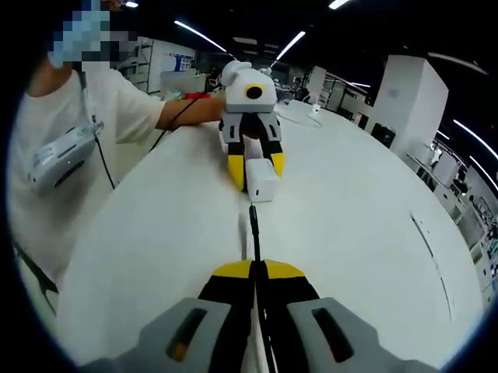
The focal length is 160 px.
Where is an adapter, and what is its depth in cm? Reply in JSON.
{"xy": [261, 180], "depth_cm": 18.3}
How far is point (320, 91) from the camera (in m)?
5.147
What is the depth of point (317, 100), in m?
5.357
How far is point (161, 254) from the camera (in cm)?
12.1
